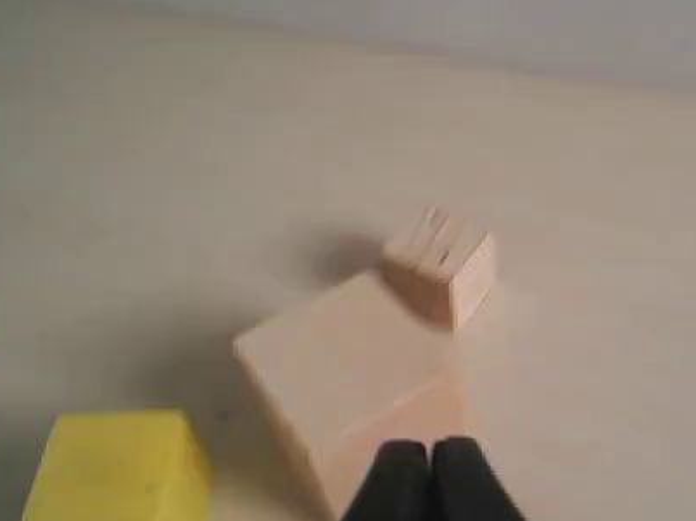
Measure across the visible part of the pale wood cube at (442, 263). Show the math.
True size ≈ 6.2 cm
Opposite edges: (407, 228), (481, 302)
Size in pixels = sqrt((481 - 407)^2 + (302 - 228)^2) = 105 px
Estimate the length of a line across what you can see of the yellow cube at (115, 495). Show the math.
True size ≈ 8.0 cm
Opposite edges: (30, 495), (208, 495)
Size in pixels = 208 - 30 = 178 px
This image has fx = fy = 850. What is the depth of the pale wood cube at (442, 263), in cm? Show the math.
Depth = focal length * true size / size in pixels = 850 * 6.2 / 105 = 50.2 cm
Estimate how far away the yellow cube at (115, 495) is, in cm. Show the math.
Depth = focal length * true size / size in pixels = 850 * 8.0 / 178 = 38.2 cm
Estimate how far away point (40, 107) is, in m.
0.707
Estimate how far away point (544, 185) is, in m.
0.584
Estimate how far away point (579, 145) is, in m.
0.612
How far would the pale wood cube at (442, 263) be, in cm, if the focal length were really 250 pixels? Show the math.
Depth = focal length * true size / size in pixels = 250 * 6.2 / 105 = 14.8 cm
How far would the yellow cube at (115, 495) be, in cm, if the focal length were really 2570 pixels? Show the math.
Depth = focal length * true size / size in pixels = 2570 * 8.0 / 178 = 115.5 cm
